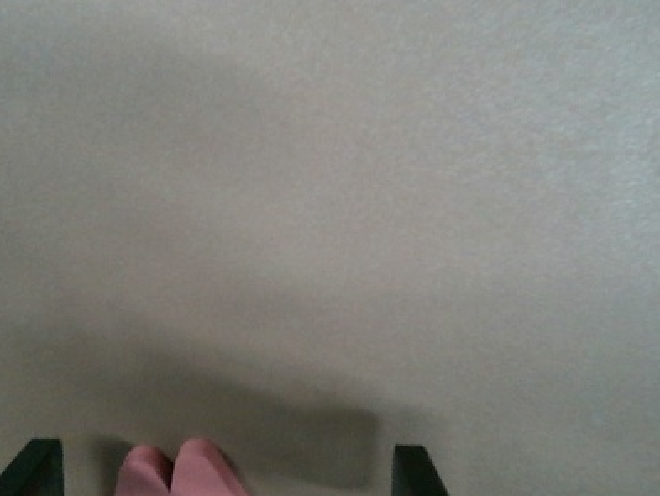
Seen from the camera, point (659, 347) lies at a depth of 15.7 cm.
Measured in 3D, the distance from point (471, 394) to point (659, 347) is 4.4 cm.
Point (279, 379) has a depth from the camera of 15.7 cm.
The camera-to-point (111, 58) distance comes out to 13.9 cm.
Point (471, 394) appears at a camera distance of 15.9 cm.
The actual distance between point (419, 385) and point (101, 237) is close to 8.3 cm.
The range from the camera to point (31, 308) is 15.1 cm.
